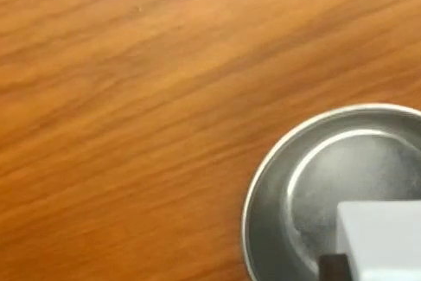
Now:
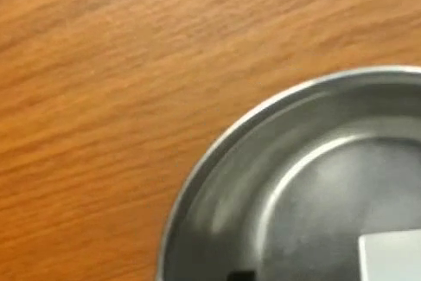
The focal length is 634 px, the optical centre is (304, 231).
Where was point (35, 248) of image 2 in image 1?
[178, 231]
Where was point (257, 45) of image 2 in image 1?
[316, 96]
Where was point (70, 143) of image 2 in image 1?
[200, 163]
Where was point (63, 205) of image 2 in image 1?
[196, 202]
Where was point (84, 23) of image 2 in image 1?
[207, 89]
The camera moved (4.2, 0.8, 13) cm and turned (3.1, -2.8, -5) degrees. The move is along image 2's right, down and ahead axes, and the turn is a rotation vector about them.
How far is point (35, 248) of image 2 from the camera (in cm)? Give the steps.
Same point in image 1: (178, 231)
Lens distortion: small
Corrected for the turn = (178, 231) rotated by (-3.1, 2.8, 5) degrees = (209, 256)
Disparity in x = 209 - 35 = 174 px
Pixels from centre = 209 - 304 = -95 px
Depth = (focal length * move right - pixels from centre * move ahead) / disparity = (634 * 4.2 - (-95) * 13) / 174 = (2662.8 - (-1235)) / 174 = 3897.8 / 174 = 22.4 cm
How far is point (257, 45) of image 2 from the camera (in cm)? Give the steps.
Same point in image 1: (316, 96)
Lens distortion: small
Corrected for the turn = (316, 96) rotated by (-3.1, 2.8, 5) degrees = (357, 134)
Disparity in x = 357 - 257 = 100 px
Pixels from centre = 357 - 304 = 53 px
Depth = (focal length * move right - pixels from centre * move ahead) / disparity = (634 * 4.2 - 53 * 13) / 100 = (2662.8 - 689) / 100 = 1973.8 / 100 = 19.7 cm
